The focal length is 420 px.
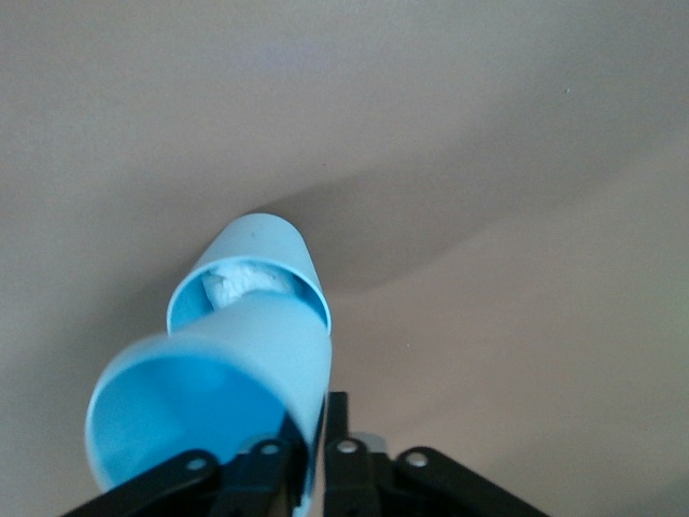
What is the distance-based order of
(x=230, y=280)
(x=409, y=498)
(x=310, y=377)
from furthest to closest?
1. (x=230, y=280)
2. (x=310, y=377)
3. (x=409, y=498)

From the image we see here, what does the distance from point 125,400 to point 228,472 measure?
0.052m

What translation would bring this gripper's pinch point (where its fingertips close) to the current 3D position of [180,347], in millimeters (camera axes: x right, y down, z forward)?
(-45, -30, -24)

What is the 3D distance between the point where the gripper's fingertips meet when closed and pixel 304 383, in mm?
31

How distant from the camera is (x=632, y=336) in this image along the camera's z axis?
1.083 ft

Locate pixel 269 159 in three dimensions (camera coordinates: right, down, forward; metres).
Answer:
(-0.046, -0.059, 0.246)

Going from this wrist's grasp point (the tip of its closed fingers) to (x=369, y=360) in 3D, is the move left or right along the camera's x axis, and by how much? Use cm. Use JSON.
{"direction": "right", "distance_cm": 2.8}

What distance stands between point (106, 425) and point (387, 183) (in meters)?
0.192

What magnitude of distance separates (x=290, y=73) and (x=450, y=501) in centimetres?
21.5

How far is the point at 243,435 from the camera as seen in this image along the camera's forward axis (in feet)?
0.565

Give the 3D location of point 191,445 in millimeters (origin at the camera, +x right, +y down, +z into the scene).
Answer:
(-59, 70, 157)

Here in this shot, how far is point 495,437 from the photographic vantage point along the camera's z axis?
35.8 centimetres

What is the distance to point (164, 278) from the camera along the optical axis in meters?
0.267

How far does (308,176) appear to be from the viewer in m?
0.252

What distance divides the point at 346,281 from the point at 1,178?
210mm

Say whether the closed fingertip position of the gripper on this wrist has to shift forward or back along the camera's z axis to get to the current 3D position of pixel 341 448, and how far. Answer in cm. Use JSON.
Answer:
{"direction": "back", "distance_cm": 4.8}

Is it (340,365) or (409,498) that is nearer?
(409,498)

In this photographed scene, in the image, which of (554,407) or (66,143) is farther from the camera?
(554,407)

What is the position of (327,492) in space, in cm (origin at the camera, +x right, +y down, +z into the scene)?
(-0.4, 5.1, 9.1)

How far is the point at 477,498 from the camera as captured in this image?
94 millimetres

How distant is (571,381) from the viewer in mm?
342

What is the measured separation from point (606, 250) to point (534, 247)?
0.056 meters

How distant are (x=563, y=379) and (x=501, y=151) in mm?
202

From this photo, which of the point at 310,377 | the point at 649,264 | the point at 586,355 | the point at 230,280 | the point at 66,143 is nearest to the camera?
the point at 310,377

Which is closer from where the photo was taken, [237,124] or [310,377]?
[310,377]

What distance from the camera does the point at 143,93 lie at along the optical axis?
0.225 meters

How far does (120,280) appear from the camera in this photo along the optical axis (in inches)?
10.46
